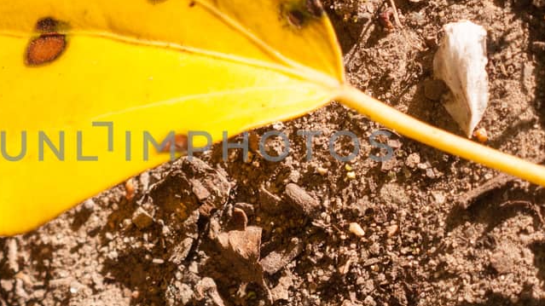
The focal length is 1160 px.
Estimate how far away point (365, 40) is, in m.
0.119
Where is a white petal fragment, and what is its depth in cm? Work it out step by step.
Location: (464, 72)
Edge pixels: (460, 20), (470, 136)
Apparent span = √((470 - 460)² + (136 - 20)²) = 116 px
Actual span ≈ 1.1 cm
Depth = focal length × actual span / apparent span = 1160 × 1.1 / 116 = 11.0 cm
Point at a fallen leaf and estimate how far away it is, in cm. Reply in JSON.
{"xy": [82, 30], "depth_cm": 11.3}
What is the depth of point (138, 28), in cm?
11.2
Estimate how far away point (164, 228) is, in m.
0.123
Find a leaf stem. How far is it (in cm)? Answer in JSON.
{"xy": [523, 165], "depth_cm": 10.7}
